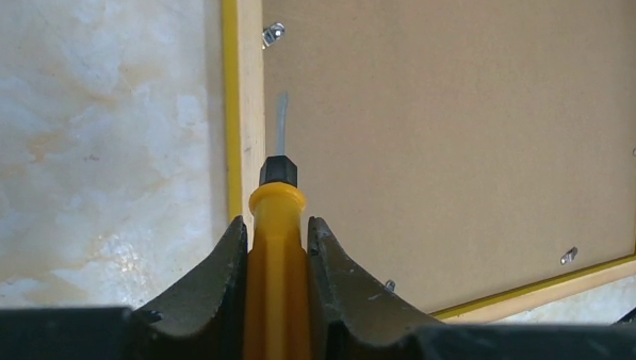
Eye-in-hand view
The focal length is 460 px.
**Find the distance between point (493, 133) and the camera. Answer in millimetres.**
356 mm

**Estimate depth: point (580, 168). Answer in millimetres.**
421 mm

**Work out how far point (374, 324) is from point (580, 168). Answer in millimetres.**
411 mm

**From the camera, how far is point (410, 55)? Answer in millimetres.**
305 mm

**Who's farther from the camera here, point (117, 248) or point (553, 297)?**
point (553, 297)

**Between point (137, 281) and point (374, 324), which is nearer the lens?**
point (374, 324)

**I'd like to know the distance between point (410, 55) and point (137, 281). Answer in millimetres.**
217 mm

